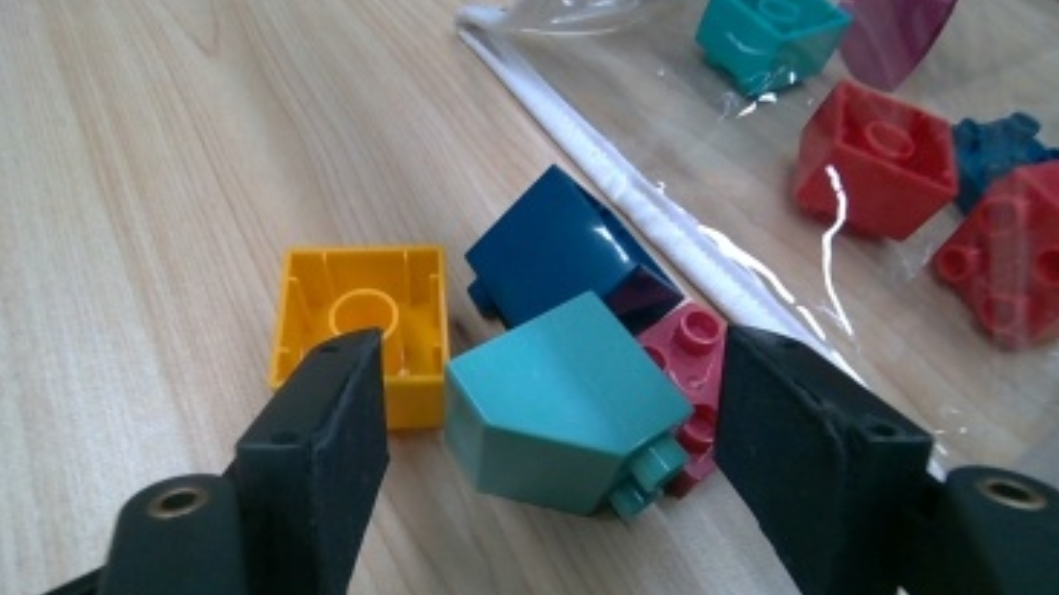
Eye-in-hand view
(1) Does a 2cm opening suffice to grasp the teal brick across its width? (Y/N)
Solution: N
